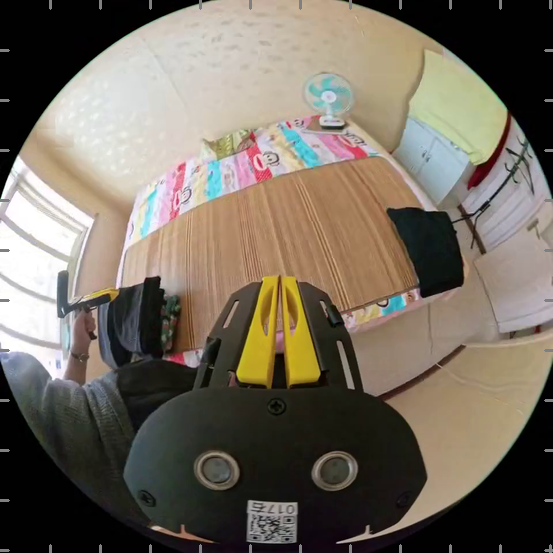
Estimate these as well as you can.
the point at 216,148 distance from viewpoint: 103 cm
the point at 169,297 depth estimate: 77 cm
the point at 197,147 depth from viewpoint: 112 cm
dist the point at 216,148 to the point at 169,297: 126 cm
